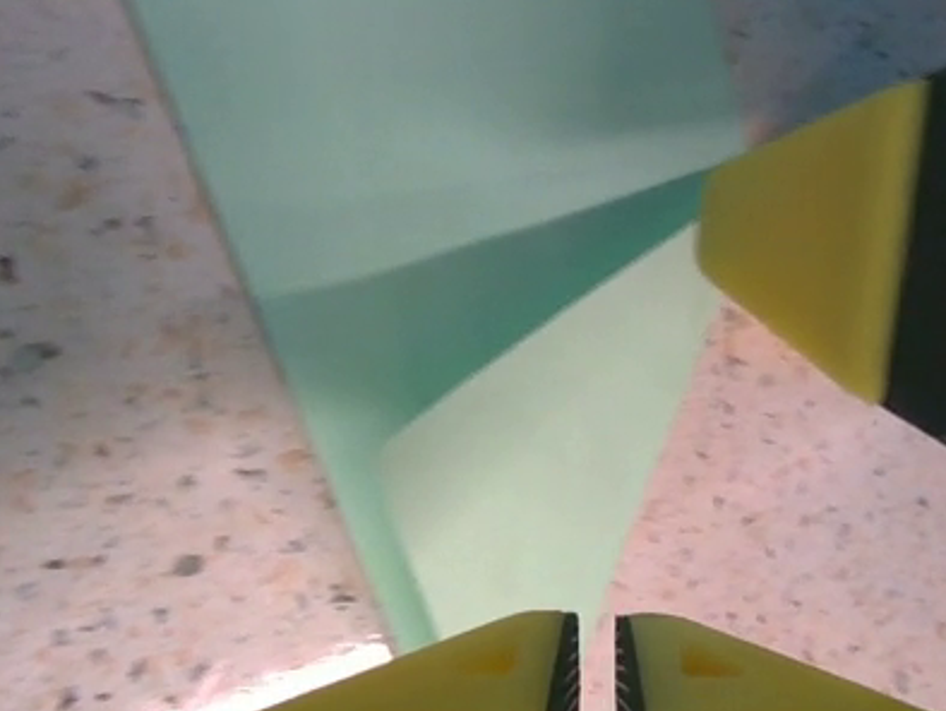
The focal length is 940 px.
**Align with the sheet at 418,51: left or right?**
left

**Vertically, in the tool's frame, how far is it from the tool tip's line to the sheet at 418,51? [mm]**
up 43 millimeters

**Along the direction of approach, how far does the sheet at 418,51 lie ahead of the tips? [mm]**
83 millimeters

